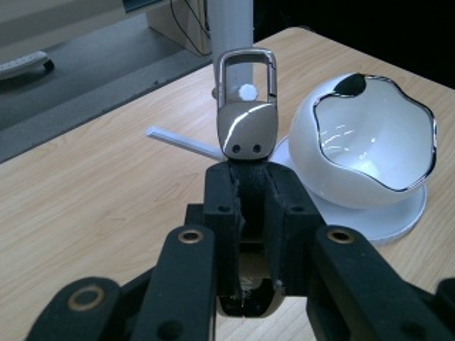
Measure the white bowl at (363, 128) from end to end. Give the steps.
True size ≈ 13.5 cm
Endpoints: (289, 141), (435, 141)
Size in the image = 435 - 289 = 146 px
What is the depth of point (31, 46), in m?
1.188
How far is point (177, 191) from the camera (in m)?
0.359
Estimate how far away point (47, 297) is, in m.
0.285
